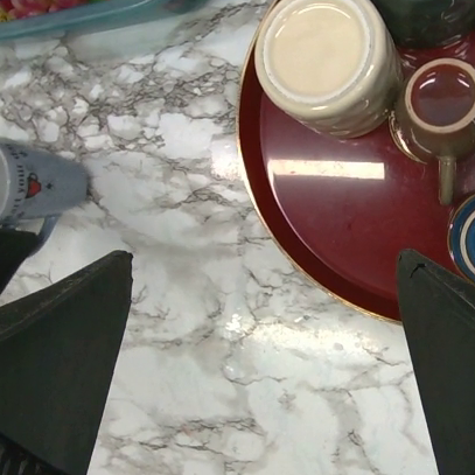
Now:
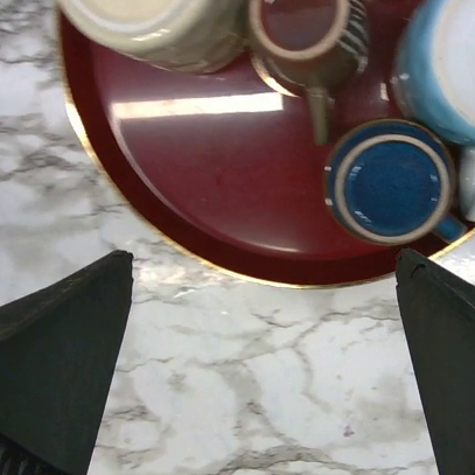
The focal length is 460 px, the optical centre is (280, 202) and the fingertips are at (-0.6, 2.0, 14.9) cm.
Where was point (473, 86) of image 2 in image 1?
out of view
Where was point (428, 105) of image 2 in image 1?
out of view
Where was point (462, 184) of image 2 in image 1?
out of view
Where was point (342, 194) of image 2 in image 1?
[465, 243]
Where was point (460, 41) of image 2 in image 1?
out of view
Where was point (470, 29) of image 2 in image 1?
out of view
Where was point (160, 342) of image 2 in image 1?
[277, 362]
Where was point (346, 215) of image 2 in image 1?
[467, 261]
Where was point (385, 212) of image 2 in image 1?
out of view
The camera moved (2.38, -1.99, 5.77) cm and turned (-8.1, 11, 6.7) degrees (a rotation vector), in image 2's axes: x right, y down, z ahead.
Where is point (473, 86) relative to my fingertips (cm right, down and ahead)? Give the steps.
Same point in image 1: out of view, so can't triangulate
Depth by eye ≈ 18.7 cm
Right of the camera = (x - centre x) · depth / focal length = (473 - 280) · 18.7 / 460 = 7.8 cm
Down from the camera = (y - centre y) · depth / focal length = (86 - 202) · 18.7 / 460 = -4.7 cm
From the fingertips = (right, down, depth) - fingertips = (7.8, -4.7, 18.7) - (-0.6, 2.0, 14.9) = (8.4, -6.7, 3.8) cm
Between the fingers? no
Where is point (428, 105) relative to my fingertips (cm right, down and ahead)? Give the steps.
Same point in image 1: out of view, so can't triangulate
Depth by eye ≈ 20.0 cm
Right of the camera = (x - centre x) · depth / focal length = (428 - 280) · 20.0 / 460 = 6.4 cm
Down from the camera = (y - centre y) · depth / focal length = (105 - 202) · 20.0 / 460 = -4.2 cm
From the fingertips = (right, down, depth) - fingertips = (6.4, -4.2, 20.0) - (-0.6, 2.0, 14.9) = (7.0, -6.2, 5.1) cm
Between the fingers? no
